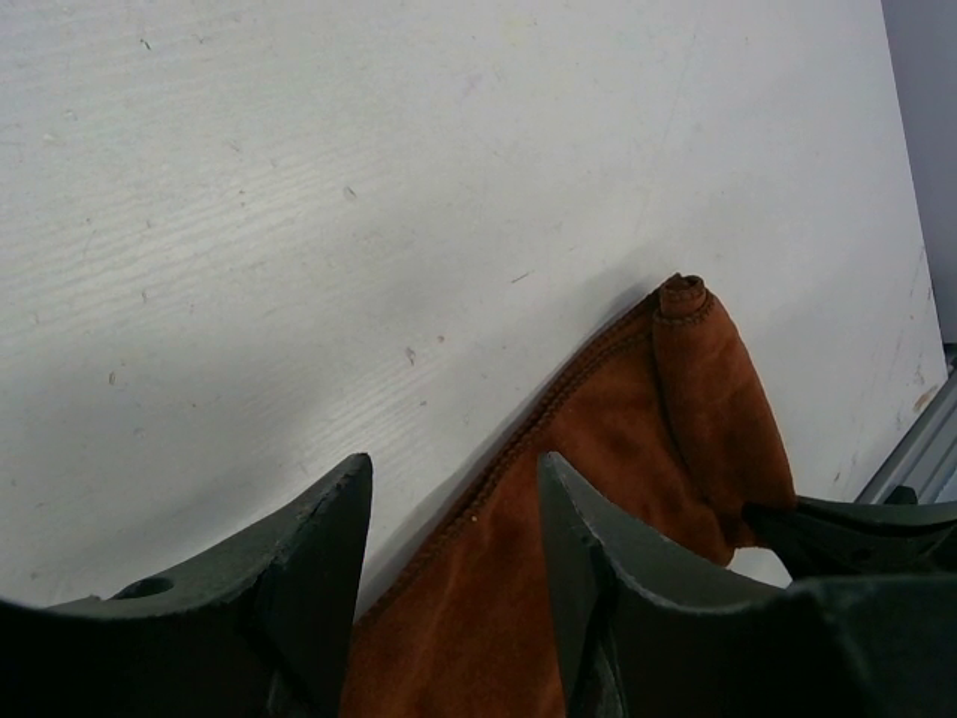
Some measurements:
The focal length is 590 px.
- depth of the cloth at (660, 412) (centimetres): 29.2
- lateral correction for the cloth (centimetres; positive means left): -9.5
